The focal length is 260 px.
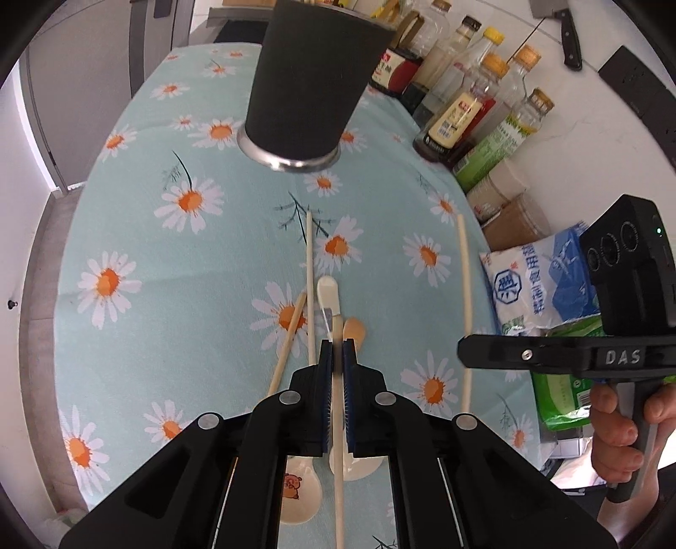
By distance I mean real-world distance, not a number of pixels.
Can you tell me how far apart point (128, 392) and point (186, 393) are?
45 millimetres

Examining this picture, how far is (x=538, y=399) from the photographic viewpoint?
0.780ft

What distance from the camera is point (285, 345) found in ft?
0.565

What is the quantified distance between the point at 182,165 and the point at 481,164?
369 millimetres

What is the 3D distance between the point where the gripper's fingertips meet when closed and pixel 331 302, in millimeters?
68

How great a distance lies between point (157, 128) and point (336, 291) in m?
0.276

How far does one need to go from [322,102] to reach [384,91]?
0.346 metres

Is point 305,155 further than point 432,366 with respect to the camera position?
Yes

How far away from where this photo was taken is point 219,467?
5.5cm

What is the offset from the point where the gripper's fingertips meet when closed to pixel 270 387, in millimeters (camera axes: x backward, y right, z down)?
(-26, -45, 34)

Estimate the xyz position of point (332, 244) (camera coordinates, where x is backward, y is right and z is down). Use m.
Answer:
(-0.221, -0.006, -0.032)

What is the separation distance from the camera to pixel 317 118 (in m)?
0.198

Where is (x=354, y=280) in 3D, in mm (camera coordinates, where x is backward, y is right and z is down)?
(-214, 12, -2)

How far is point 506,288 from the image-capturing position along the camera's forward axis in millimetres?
250

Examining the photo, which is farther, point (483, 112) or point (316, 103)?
point (483, 112)

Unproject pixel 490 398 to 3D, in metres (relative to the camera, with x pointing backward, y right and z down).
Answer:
(-0.216, 0.154, 0.119)

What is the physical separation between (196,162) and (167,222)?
7.5 centimetres

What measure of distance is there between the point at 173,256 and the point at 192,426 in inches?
5.81

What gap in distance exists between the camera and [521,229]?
254 mm

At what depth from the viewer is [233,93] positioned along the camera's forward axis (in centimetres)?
26.9

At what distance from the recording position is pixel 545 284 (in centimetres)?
23.3

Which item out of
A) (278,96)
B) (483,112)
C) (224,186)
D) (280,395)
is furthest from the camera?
(483,112)

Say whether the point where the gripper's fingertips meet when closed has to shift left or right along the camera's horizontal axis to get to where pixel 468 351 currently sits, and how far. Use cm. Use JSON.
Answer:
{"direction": "right", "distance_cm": 7.3}

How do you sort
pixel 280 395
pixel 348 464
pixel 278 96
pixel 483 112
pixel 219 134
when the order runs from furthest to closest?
pixel 483 112 → pixel 219 134 → pixel 278 96 → pixel 348 464 → pixel 280 395

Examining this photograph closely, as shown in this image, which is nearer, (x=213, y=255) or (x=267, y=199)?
(x=213, y=255)

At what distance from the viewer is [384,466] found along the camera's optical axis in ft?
0.521

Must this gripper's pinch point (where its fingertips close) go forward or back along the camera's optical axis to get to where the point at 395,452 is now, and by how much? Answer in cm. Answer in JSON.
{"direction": "back", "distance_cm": 7.2}
